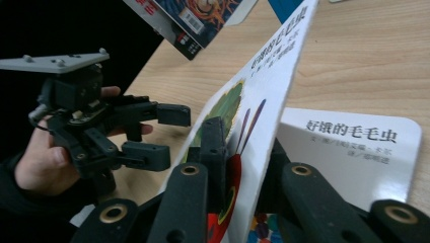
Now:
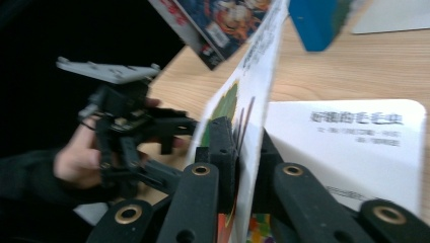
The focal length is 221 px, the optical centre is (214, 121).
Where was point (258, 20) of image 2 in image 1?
[233, 2]
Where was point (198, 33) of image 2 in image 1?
[171, 22]
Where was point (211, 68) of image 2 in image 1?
[189, 57]
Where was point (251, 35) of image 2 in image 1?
[227, 19]
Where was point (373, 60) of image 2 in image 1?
[354, 28]
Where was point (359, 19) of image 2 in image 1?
out of view
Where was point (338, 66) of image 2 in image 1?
[318, 39]
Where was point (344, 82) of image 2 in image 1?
[325, 55]
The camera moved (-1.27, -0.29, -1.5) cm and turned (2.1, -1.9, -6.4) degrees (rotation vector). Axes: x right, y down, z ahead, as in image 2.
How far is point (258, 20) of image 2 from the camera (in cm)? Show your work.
Match in image 1: (233, 2)
Lens distortion: small
With the camera's turn undone = (233, 2) rotated by (-2.1, 1.9, 6.4) degrees = (253, 15)
Shift in x = 253 - 258 = -5 px, too small to triangulate
Estimated depth ≈ 38.3 cm
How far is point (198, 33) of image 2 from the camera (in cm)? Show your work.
Match in image 1: (171, 22)
Lens distortion: small
With the camera's turn undone = (171, 22) rotated by (-2.1, 1.9, 6.4) degrees = (190, 28)
Shift in x = 190 - 198 = -8 px, too small to triangulate
Estimated depth ≈ 37.0 cm
